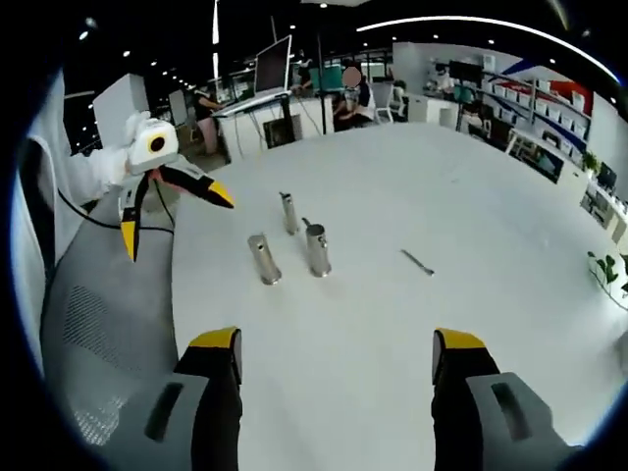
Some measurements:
The point at (226,121) sits 165 centimeters from the camera.
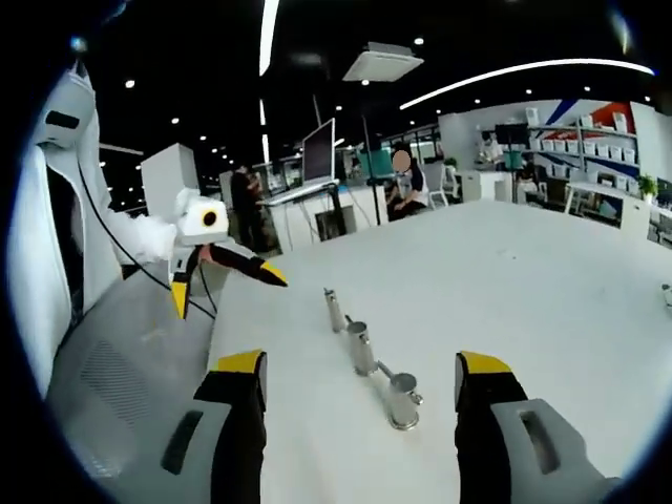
The point at (264,150) sits 457 centimeters from the camera.
